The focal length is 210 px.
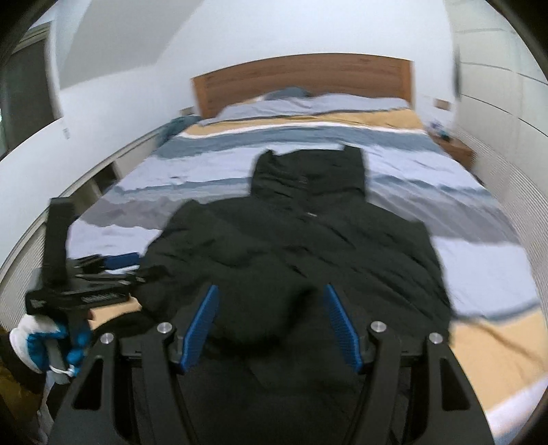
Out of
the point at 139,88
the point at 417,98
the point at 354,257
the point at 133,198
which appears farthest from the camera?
the point at 139,88

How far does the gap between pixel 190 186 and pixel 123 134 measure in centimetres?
137.6

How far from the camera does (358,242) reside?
32.9 cm

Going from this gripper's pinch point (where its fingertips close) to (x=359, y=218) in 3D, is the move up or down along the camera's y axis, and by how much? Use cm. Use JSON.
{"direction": "up", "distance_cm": 5.7}

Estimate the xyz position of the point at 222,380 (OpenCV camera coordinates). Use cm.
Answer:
(-5.1, 16.3, 18.0)

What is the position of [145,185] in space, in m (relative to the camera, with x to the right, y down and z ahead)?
(-0.544, -0.192, 0.786)

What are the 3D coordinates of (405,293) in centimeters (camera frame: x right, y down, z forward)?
(15.6, 7.3, 19.9)

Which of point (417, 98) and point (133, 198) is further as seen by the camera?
point (417, 98)

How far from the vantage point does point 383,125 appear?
1004 mm

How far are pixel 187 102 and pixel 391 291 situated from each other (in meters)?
2.194

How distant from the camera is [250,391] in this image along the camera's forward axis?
169 mm

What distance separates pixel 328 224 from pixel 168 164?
0.898 metres

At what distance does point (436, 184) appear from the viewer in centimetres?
48.4

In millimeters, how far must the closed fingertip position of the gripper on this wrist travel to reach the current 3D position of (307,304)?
102

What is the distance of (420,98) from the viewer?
109.7cm

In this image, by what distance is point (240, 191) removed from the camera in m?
0.596

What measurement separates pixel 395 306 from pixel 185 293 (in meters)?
0.254

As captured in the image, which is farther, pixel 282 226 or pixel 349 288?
pixel 282 226

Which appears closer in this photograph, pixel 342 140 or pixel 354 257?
pixel 354 257

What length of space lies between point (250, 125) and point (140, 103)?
1.228 m

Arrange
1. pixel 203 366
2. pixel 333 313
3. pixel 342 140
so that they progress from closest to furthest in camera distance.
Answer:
pixel 333 313
pixel 203 366
pixel 342 140

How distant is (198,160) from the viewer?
89.1 centimetres

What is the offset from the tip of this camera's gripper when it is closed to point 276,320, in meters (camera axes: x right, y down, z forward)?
(0.005, 0.054, 0.067)

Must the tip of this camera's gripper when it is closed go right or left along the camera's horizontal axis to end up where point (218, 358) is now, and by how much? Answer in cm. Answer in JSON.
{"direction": "left", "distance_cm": 5.9}

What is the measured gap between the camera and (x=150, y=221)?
0.548 metres

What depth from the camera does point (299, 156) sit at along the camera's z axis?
1.898 ft

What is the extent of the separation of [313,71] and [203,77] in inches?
38.19
